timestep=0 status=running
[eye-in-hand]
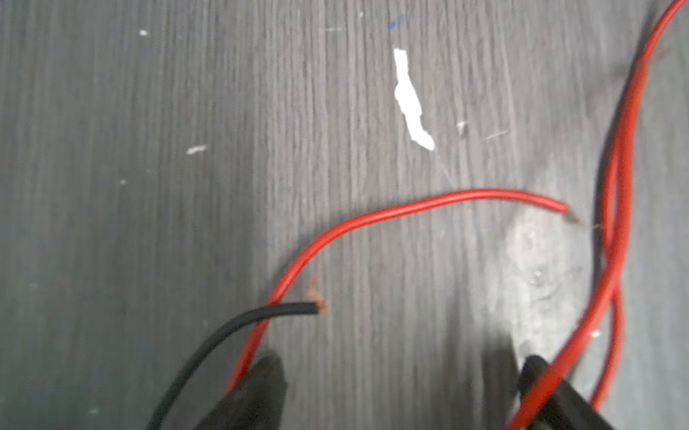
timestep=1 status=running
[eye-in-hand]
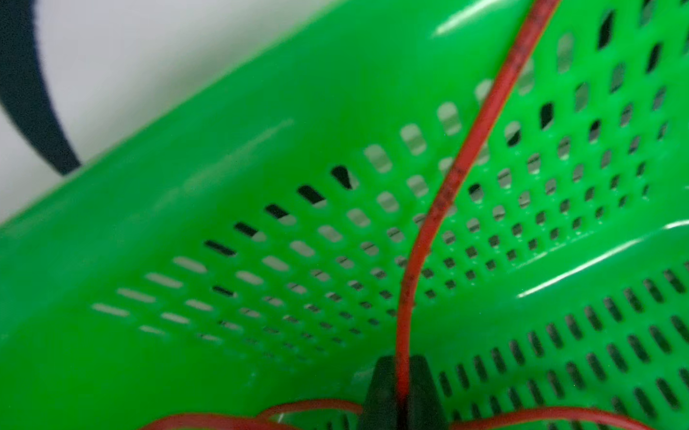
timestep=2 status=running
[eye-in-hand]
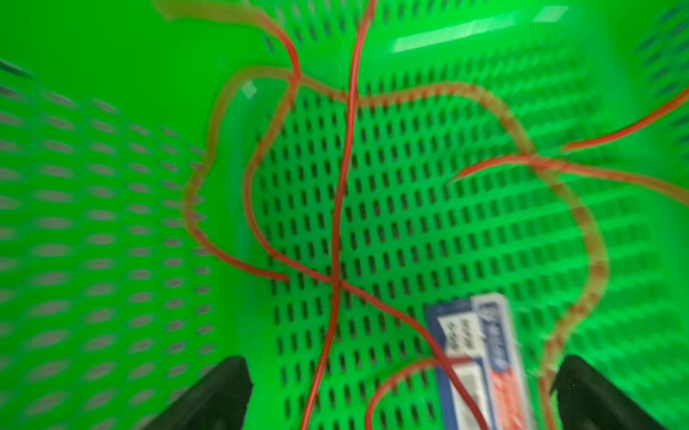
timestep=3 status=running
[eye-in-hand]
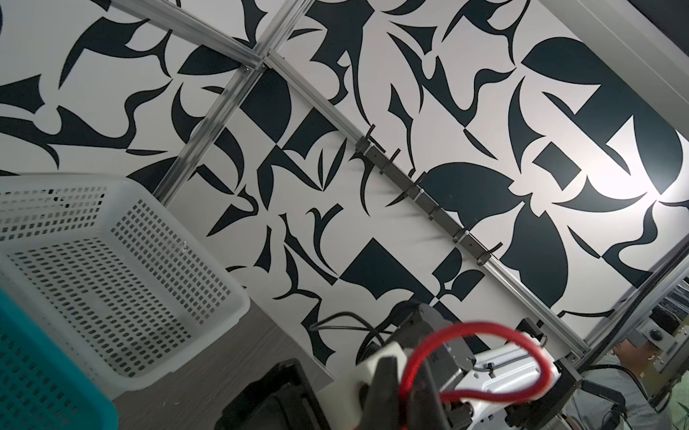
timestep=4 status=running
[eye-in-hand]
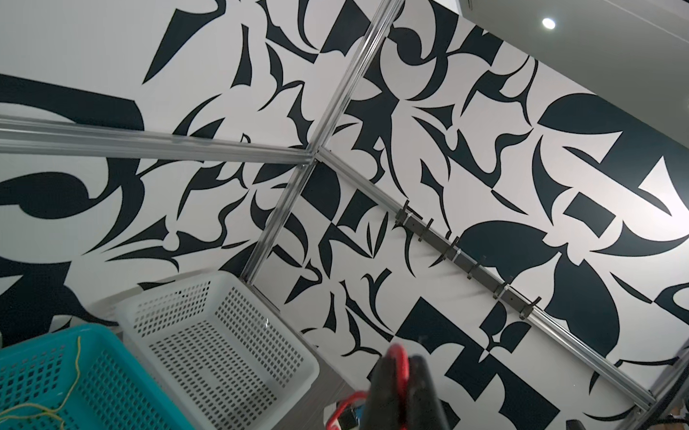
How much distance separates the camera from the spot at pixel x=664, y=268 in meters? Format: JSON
{"estimate_m": 0.616}
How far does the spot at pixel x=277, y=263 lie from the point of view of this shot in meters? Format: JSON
{"estimate_m": 1.067}
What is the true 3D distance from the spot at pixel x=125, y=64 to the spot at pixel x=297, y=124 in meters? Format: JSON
{"estimate_m": 0.412}
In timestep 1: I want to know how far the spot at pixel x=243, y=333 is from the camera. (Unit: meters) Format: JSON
{"estimate_m": 0.095}
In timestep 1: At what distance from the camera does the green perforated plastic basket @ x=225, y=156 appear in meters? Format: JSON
{"estimate_m": 0.058}
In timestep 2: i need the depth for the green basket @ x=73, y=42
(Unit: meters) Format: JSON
{"estimate_m": 0.114}
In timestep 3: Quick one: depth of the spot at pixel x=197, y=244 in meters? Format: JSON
{"estimate_m": 0.679}
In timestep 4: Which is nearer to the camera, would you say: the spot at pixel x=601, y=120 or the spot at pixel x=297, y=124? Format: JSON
{"estimate": "spot at pixel x=601, y=120"}
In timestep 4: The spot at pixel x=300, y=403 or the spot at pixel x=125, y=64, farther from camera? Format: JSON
{"estimate": "spot at pixel x=300, y=403"}
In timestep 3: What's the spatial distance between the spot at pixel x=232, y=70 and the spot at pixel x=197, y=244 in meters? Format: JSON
{"estimate_m": 0.383}
